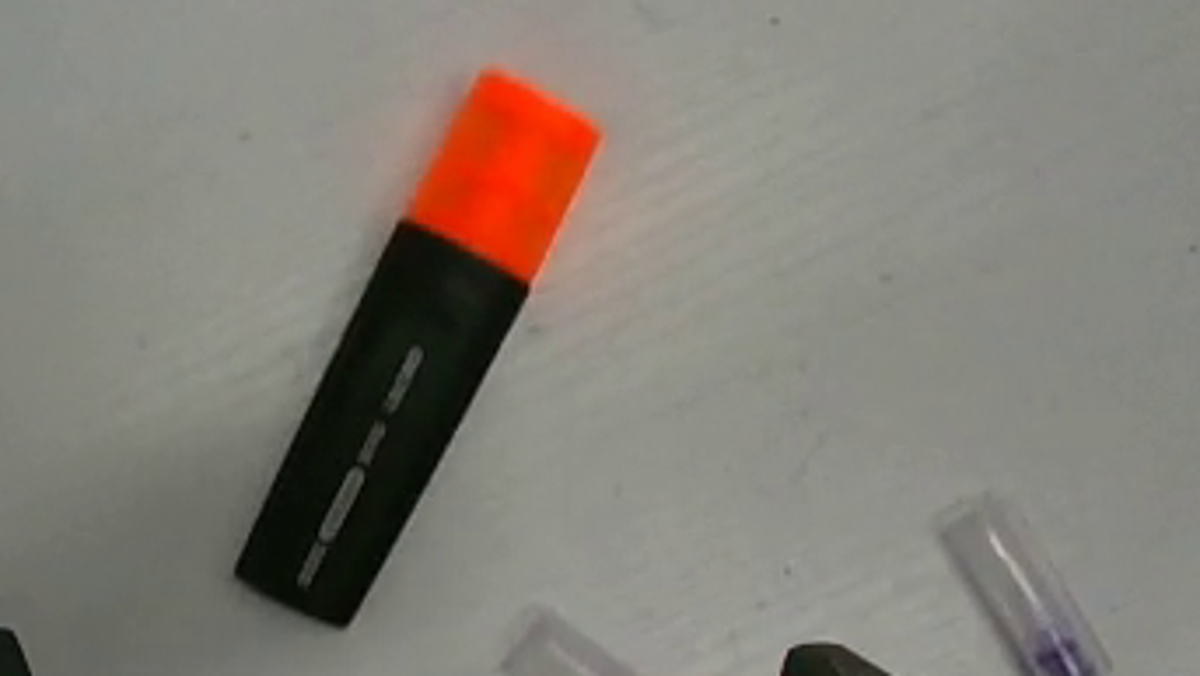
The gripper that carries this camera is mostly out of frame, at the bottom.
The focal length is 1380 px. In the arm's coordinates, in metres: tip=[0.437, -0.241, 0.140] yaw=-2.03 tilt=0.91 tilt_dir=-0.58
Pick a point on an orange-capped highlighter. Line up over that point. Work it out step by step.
Orange-capped highlighter: at (439, 309)
Going straight down, the gripper lands at: (333, 616)
Gap right in the image ≈ 0.018 m
Gap up in the image ≈ 0.054 m
Image right, in the arm's axes = (cos(yaw), sin(yaw)) = (cos(-2.03), sin(-2.03)) = (-0.443, -0.896)
Image up, in the arm's axes = (-sin(yaw), cos(yaw)) = (0.896, -0.443)
Move = gap right * image right + gap up * image up = 0.018 * (-0.443, -0.896) + 0.054 * (0.896, -0.443) = (0.040, -0.040) m
Goal = tip + move = (0.437, -0.241) + (0.040, -0.040) = (0.477, -0.281) m
Distance to move = sqrt(0.040^2 + (-0.040)^2) = 0.057 m
Lined up before moving (within 0.02 m)? 0.057 >= 0.02, so no
